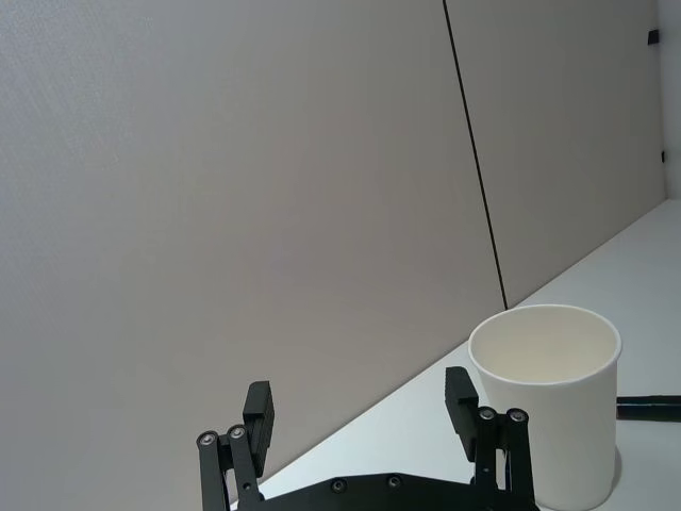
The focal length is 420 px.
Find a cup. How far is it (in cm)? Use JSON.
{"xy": [545, 359], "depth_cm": 29.2}
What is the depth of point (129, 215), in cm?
29.5
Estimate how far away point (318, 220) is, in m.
0.38
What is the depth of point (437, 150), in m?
0.44
